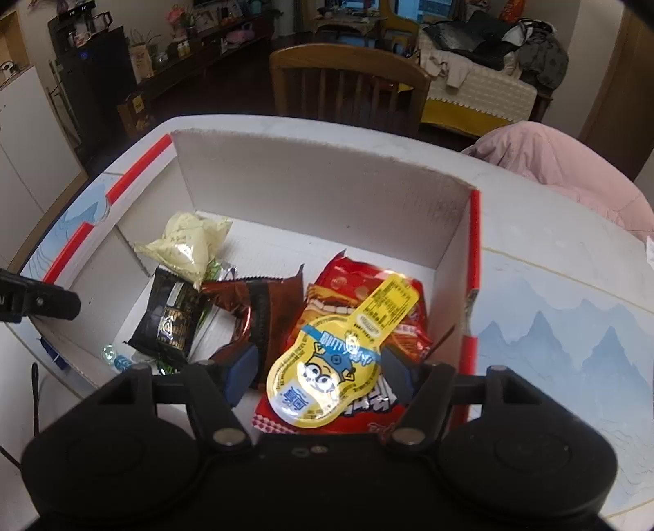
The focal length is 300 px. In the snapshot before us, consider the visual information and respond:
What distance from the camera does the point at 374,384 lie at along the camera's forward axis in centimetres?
16.7

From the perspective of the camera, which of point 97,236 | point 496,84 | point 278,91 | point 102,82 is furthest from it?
point 102,82

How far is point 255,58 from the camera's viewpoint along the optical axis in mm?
2717

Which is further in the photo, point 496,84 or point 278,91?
point 496,84

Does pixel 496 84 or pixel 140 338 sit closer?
pixel 140 338

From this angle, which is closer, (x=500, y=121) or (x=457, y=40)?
(x=500, y=121)

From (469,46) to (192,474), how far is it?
2.50 m

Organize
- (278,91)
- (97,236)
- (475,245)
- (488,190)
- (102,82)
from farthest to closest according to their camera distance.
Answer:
(102,82), (278,91), (488,190), (97,236), (475,245)

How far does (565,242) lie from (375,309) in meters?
0.33

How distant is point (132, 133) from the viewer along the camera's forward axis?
1.75 m

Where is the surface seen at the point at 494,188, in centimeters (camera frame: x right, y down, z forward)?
(24.2, -12.6, 36.3)

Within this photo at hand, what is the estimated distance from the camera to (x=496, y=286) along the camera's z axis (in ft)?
0.91

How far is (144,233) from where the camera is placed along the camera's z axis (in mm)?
251

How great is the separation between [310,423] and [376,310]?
8.2cm

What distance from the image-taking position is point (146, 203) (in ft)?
0.80

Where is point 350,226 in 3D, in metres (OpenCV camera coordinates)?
(0.027, -0.047, 0.277)

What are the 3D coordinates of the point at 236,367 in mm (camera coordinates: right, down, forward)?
(-31, 32, 105)

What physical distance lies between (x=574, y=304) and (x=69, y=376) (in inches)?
21.85

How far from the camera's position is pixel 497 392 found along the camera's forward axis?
0.07 m

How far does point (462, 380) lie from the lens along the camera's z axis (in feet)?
0.28

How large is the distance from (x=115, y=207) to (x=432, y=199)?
0.842 ft

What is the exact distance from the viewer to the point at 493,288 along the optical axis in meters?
0.28

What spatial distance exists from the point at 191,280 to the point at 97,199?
0.29 metres
